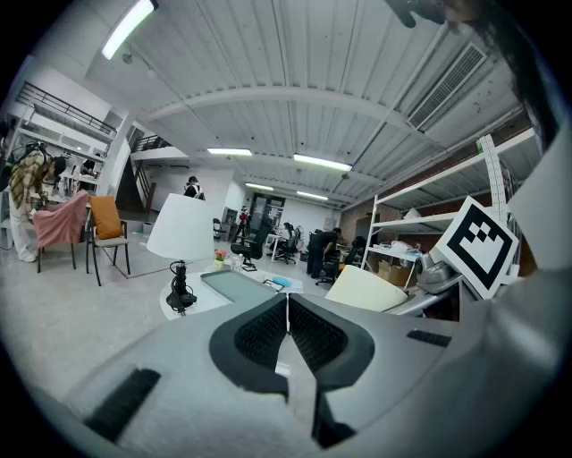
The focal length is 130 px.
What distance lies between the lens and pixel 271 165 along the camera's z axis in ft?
13.34

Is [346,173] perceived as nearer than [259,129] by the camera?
No

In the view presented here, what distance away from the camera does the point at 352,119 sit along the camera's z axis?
5.499ft

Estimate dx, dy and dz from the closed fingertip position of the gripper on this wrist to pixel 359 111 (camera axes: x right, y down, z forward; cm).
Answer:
(94.6, -157.0, 118.3)

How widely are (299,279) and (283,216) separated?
113.29 inches

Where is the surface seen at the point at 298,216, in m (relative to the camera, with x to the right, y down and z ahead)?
(0.500, -0.440, 5.236)

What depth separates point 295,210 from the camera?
5.24 m

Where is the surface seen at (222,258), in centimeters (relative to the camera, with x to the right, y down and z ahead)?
(-67.1, 32.8, 133.9)

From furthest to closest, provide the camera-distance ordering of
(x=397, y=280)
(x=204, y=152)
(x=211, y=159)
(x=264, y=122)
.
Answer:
(x=211, y=159) > (x=204, y=152) > (x=264, y=122) > (x=397, y=280)

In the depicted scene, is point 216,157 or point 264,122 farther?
point 216,157

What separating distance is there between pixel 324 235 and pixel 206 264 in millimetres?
2636

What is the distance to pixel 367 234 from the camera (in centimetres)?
290.9

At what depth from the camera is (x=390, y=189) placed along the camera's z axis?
2876mm

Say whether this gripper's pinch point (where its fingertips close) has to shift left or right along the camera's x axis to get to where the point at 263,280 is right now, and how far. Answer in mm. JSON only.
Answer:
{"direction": "left", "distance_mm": 230}

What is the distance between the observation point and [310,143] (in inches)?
103.79

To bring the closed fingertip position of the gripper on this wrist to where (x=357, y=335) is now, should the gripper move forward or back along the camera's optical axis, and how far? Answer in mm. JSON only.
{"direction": "back", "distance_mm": 58}

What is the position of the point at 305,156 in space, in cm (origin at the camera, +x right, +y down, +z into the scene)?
(39.2, -146.9, 257.8)

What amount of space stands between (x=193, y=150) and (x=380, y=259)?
6249 millimetres

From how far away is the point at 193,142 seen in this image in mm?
3202

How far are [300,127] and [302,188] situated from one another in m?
3.05

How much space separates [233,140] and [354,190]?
422.9cm

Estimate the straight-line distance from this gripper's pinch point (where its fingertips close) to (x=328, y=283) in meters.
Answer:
3.25

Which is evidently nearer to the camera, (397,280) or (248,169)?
(397,280)

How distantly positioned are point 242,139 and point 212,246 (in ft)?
11.50

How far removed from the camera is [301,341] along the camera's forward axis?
0.08 m

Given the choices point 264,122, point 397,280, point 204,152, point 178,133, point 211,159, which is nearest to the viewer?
point 397,280

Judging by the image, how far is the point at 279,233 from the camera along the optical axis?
3.86 meters
